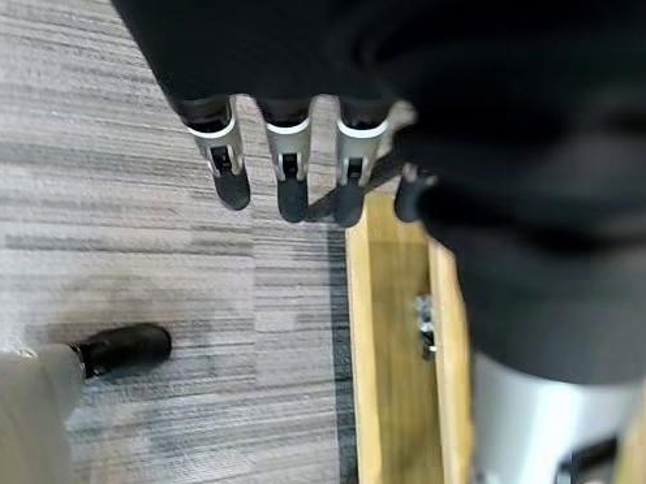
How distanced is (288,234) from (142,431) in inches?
13.26

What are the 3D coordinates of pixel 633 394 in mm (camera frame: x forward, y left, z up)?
(57, -47, -23)

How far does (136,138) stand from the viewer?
0.589 m

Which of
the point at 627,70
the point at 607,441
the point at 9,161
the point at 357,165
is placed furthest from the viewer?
the point at 9,161

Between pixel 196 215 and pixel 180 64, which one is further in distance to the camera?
pixel 196 215

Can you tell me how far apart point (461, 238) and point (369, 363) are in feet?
1.719

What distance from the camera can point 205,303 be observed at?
22.92 inches

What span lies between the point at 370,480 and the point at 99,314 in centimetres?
42.5

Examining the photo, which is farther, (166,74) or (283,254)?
(283,254)

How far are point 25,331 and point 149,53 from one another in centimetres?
56.9

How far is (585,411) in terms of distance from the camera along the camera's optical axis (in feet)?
0.179

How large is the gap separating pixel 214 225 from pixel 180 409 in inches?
10.21

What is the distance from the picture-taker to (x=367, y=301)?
568 millimetres

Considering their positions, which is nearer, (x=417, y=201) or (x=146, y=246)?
(x=417, y=201)

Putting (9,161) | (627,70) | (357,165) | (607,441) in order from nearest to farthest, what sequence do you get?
(627,70), (607,441), (357,165), (9,161)

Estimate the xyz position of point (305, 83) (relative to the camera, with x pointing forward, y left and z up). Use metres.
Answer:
(0.070, 0.003, 0.026)

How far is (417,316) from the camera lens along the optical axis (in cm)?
57.5

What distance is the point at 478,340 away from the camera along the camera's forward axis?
67mm

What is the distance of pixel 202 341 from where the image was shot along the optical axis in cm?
57.4

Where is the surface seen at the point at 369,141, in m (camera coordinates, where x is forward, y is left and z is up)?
(0.111, -0.013, 0.027)

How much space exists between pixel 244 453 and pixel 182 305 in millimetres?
230

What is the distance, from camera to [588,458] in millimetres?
59

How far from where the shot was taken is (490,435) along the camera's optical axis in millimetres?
67
